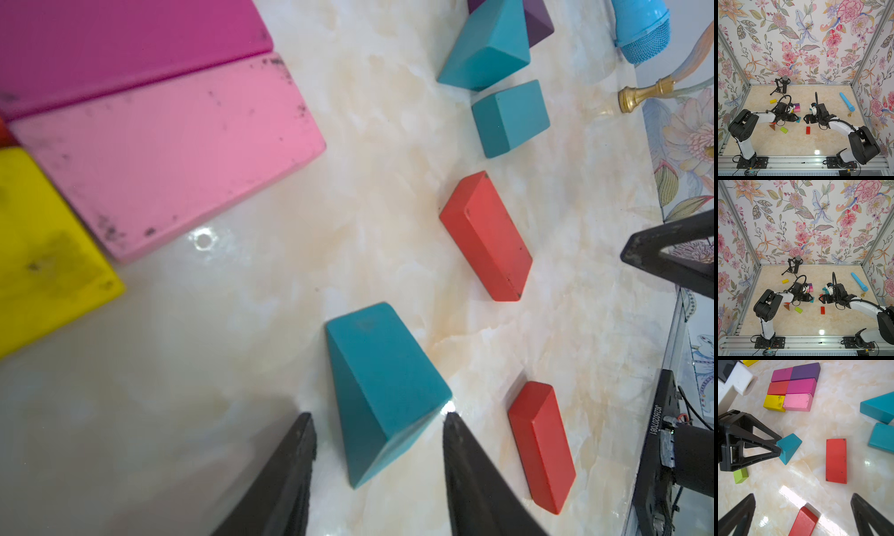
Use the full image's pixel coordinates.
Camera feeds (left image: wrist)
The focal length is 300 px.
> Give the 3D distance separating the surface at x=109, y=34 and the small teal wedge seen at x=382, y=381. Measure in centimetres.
The distance of the surface at x=109, y=34 from the small teal wedge seen at x=382, y=381 is about 10.3 centimetres.
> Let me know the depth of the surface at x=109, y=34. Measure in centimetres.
The camera sees the surface at x=109, y=34 at a depth of 6.5 centimetres.
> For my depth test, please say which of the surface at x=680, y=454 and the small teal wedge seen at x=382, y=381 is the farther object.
Between the surface at x=680, y=454 and the small teal wedge seen at x=382, y=381, the object deeper in the scene is the surface at x=680, y=454.
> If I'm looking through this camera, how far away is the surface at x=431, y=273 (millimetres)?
Measured from the camera, the surface at x=431, y=273 is 137 millimetres away.
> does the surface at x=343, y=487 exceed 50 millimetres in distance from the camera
yep
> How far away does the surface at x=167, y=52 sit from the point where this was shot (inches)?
The surface at x=167, y=52 appears at a camera distance of 2.8 inches.
